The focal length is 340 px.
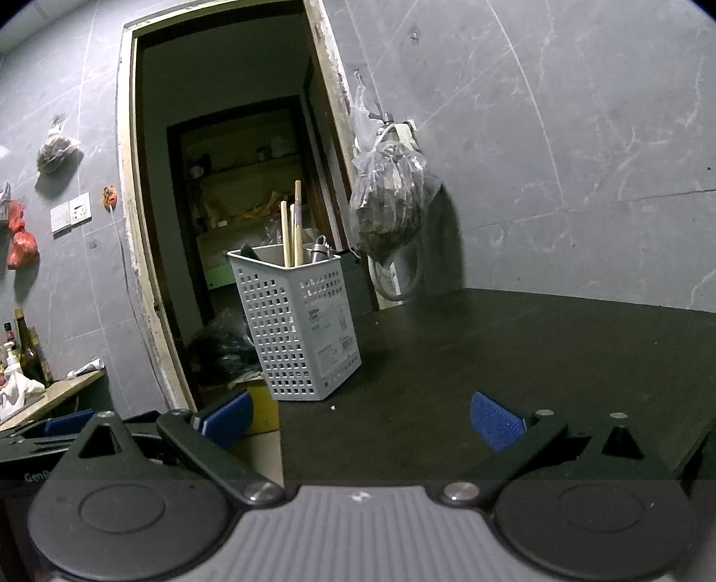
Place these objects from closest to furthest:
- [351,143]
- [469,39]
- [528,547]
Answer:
[528,547]
[469,39]
[351,143]

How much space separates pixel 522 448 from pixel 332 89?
1.210 meters

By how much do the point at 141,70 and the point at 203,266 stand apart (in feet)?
4.434

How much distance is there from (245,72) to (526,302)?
2.403 m

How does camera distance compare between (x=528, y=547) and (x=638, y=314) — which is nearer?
(x=528, y=547)

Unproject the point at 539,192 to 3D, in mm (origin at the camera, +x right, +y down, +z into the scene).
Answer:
(311, -174, 514)

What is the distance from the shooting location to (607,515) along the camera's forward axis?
0.035 metres

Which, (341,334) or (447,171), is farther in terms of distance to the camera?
(447,171)

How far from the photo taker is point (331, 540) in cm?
4.0

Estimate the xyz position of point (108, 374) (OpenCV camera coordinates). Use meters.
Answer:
(-0.796, 0.253, 0.847)

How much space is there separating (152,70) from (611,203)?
246.8 centimetres

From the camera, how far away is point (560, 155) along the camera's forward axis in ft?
1.440

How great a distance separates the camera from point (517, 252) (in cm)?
61.7

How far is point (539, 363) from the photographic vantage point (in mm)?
300

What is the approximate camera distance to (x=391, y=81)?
0.893 meters

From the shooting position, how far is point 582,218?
43.5cm

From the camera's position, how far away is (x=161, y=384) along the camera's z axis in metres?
0.903

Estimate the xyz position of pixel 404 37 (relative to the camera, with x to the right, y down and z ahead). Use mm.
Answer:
(123, -692, 736)

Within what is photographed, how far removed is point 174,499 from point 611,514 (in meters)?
0.075

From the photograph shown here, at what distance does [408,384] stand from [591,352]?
0.197 meters

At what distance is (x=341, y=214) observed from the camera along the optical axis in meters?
2.107

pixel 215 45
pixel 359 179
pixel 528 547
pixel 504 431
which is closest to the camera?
pixel 528 547

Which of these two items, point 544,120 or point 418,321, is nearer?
point 544,120
